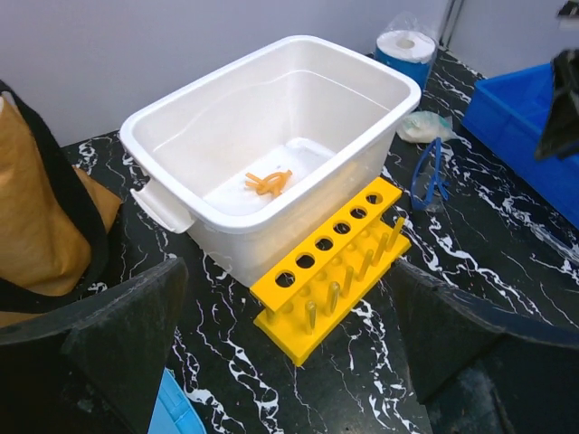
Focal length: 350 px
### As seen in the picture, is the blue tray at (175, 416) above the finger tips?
No.

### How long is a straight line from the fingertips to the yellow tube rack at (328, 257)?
It measures 25.1 centimeters.

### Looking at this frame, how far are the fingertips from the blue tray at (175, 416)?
It's 31.5 centimeters.

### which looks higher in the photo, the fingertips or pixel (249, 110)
Pixel (249, 110) is higher in the photo.

